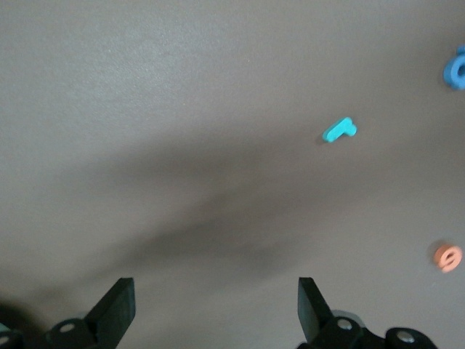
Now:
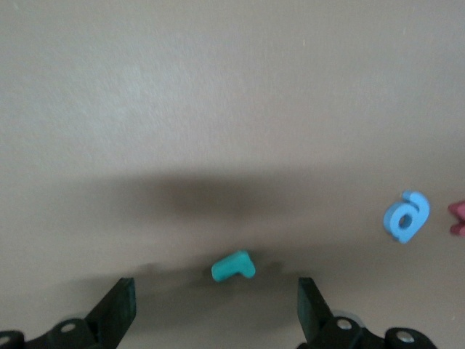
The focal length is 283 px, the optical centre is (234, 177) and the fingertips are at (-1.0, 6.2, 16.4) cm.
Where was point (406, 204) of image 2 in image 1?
[461, 56]
